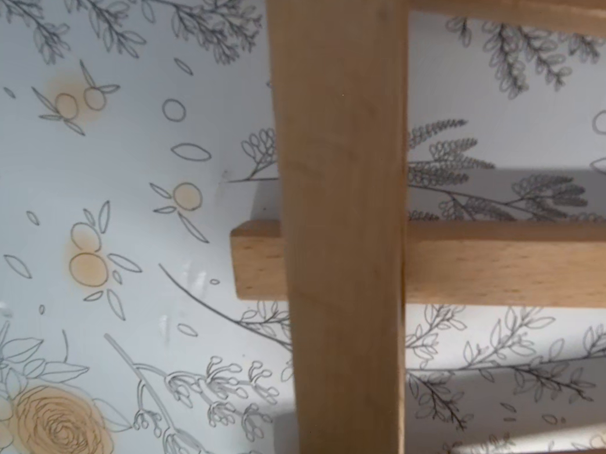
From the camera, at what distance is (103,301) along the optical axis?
5.60 inches

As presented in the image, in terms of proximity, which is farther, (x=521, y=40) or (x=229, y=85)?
(x=229, y=85)

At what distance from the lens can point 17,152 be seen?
13.7 cm

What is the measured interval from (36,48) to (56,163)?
0.030 m

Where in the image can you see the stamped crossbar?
[340,212]

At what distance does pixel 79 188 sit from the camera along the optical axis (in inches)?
5.30

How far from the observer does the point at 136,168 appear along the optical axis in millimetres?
129

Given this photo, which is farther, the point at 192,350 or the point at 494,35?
the point at 192,350

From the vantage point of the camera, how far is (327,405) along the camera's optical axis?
0.073 meters

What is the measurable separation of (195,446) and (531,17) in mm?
161

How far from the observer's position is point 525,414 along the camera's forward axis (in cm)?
11.5

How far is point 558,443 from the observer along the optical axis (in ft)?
0.375

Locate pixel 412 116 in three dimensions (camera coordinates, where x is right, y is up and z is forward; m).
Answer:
(0.031, 0.028, 0.106)

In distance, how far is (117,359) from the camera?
14.6 centimetres

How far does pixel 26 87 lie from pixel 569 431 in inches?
7.64

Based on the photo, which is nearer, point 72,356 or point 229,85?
point 229,85

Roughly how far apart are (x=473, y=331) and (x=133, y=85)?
121 mm

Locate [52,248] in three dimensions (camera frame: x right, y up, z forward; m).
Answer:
(-0.078, -0.007, 0.142)
